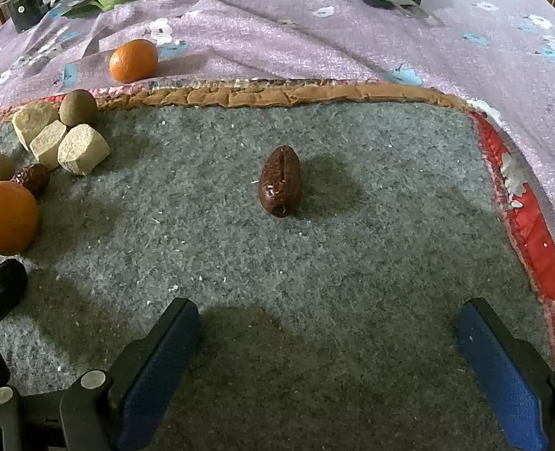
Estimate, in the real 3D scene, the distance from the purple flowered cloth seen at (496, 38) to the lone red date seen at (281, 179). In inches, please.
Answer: 9.0 inches
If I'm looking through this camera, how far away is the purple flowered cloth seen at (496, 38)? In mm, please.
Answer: 217 millimetres
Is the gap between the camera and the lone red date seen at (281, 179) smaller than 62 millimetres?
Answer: nope
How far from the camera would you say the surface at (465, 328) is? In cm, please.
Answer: 9.8 centimetres
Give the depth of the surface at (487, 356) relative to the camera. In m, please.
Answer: 0.082 metres
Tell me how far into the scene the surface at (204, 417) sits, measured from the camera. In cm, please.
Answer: 10.1 centimetres
